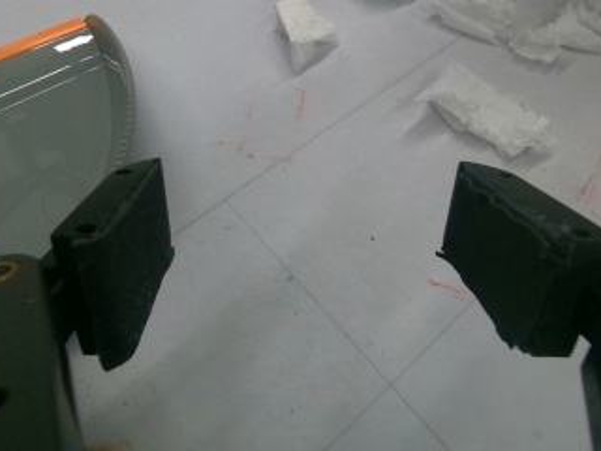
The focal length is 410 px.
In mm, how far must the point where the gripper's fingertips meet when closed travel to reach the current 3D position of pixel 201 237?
63

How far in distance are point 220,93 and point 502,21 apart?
5.94 inches

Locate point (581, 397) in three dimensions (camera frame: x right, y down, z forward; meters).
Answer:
(0.094, 0.057, 0.139)

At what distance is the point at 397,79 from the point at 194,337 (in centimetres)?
15.0

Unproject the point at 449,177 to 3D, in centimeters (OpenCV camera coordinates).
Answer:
(6.3, -2.0, 17.6)

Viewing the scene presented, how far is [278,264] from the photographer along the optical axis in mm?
154

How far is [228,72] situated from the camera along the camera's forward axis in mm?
196

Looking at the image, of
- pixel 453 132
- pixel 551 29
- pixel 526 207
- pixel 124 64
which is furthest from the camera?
pixel 551 29

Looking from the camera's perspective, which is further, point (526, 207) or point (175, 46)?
point (175, 46)

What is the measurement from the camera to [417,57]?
0.206 metres

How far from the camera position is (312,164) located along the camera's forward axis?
175 mm

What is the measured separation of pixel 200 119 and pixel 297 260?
3.17 inches

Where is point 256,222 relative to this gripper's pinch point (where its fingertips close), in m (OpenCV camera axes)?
(-0.018, 0.003, 0.054)

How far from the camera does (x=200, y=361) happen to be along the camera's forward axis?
0.137 metres

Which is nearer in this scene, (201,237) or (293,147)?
(201,237)

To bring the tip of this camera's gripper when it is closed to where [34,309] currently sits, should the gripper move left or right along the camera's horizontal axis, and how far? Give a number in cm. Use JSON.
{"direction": "left", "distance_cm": 4.3}

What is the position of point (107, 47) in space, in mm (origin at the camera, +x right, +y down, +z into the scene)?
(-92, -85, 190)

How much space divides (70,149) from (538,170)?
0.661 feet

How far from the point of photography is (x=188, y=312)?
14.4 centimetres

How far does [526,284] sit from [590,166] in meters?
0.134

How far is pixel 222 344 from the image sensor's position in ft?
0.459

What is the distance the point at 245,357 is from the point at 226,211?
0.189 feet

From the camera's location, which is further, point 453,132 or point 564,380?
point 453,132

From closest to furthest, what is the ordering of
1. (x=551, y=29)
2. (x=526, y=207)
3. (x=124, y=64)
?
1. (x=526, y=207)
2. (x=124, y=64)
3. (x=551, y=29)

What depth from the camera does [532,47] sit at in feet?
0.681

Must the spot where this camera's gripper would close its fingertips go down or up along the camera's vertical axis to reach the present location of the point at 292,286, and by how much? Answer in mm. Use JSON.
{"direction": "down", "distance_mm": 27}

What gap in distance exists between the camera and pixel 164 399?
0.131 meters
